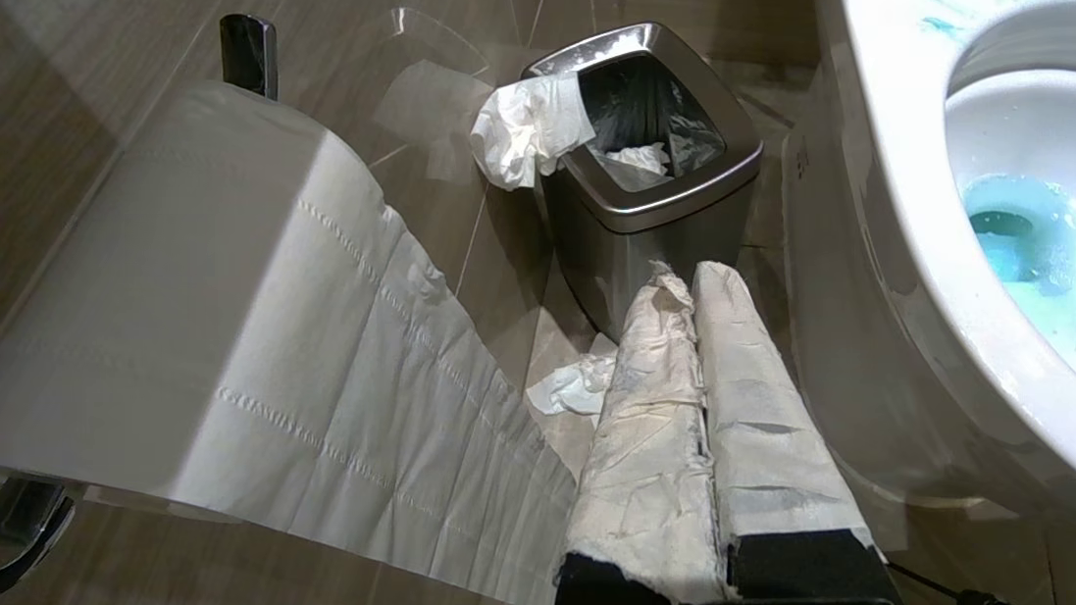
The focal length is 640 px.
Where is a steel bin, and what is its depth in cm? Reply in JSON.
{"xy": [677, 198], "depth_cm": 55.4}
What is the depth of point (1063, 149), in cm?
56.8
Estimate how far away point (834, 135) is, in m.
0.525
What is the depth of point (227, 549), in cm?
28.1
